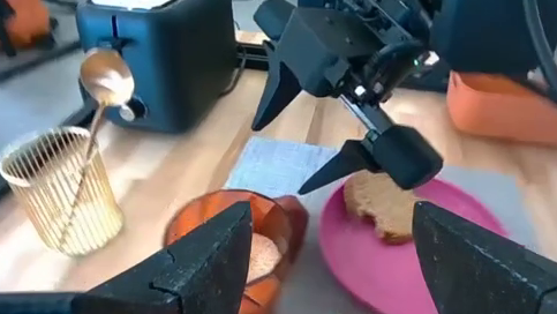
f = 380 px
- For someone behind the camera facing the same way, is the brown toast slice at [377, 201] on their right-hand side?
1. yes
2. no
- 1.
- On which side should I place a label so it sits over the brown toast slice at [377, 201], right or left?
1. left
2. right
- 2.
